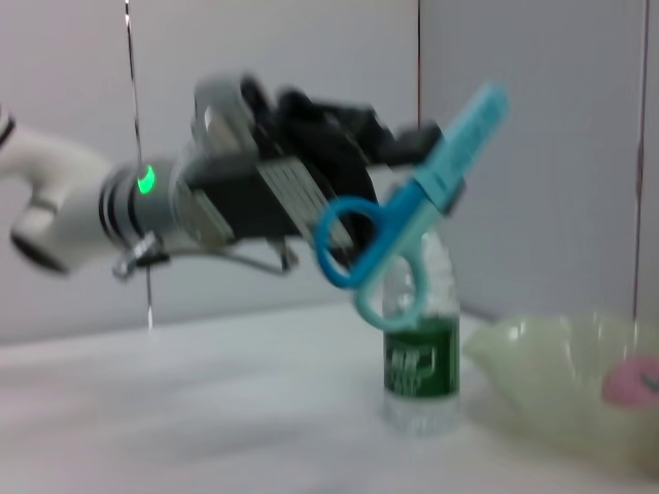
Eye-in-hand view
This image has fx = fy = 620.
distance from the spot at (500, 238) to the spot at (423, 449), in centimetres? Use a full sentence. The vector from the spot at (500, 238) to the spot at (423, 449) has a length of 38.3 centimetres.
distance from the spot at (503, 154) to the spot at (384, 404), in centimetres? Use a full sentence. The vector from the spot at (503, 154) to the spot at (384, 404) has a length of 36.9 centimetres.
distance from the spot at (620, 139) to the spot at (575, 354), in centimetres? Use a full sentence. The vector from the spot at (620, 139) to the spot at (575, 354) has a length of 20.9 centimetres.
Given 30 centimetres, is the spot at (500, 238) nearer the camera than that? no
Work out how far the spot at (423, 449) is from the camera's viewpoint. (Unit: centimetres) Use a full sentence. The range from the camera to the spot at (423, 449) is 45.8 centimetres.
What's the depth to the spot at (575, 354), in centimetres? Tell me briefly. The spot at (575, 354) is at a depth of 56.3 centimetres.
